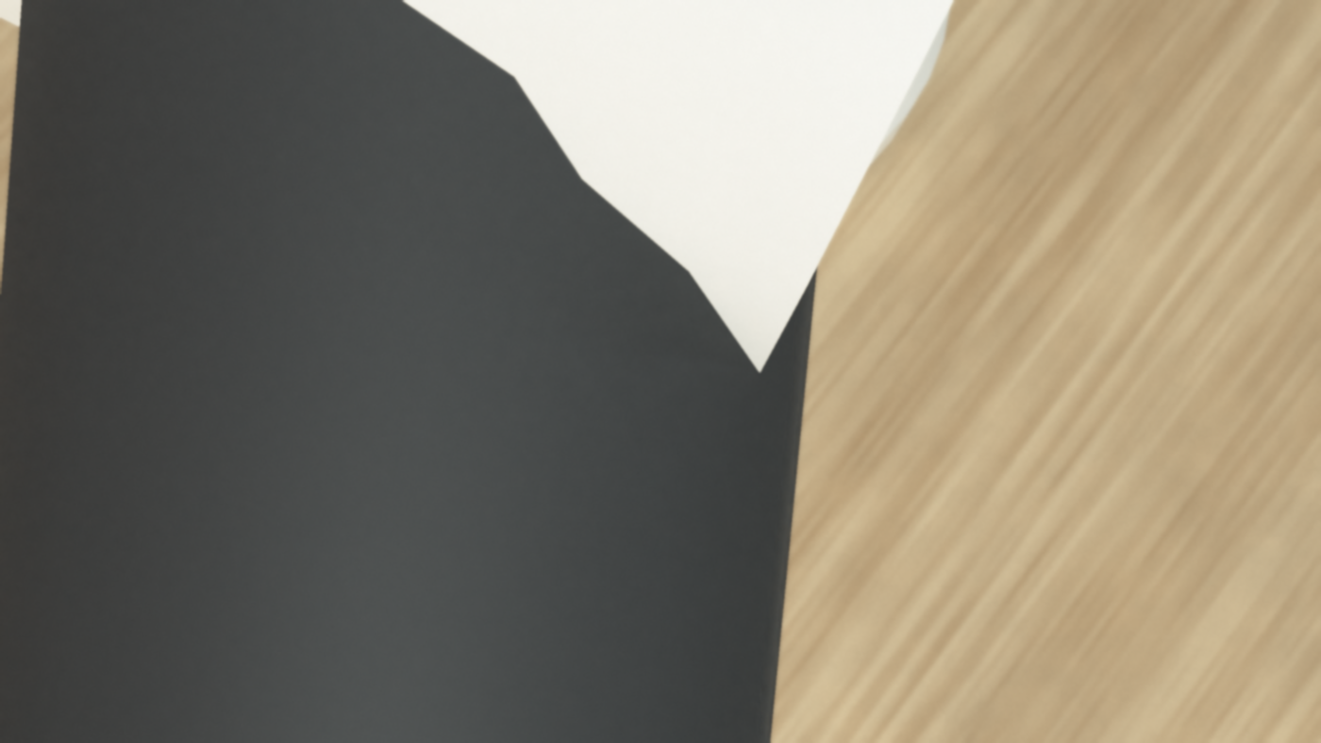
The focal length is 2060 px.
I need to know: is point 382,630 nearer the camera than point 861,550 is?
Yes

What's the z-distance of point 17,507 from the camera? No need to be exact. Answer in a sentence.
Point 17,507 sits 18 centimeters from the camera.

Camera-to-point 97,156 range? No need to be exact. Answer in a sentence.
Point 97,156 sits 17 centimeters from the camera.

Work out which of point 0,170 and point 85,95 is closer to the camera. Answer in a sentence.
Of point 85,95 and point 0,170, the one nearer the lens is point 85,95.

